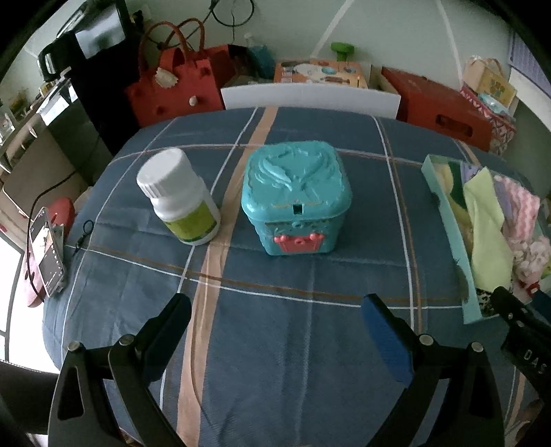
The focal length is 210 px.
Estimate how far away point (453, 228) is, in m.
0.18
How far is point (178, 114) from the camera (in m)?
0.46
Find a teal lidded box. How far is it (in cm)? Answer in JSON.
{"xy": [295, 199], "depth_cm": 14.3}
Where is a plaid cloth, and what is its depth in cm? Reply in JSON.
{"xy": [275, 344], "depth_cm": 17.1}
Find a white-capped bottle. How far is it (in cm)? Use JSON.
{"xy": [179, 197], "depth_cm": 17.4}
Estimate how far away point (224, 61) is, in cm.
38.6
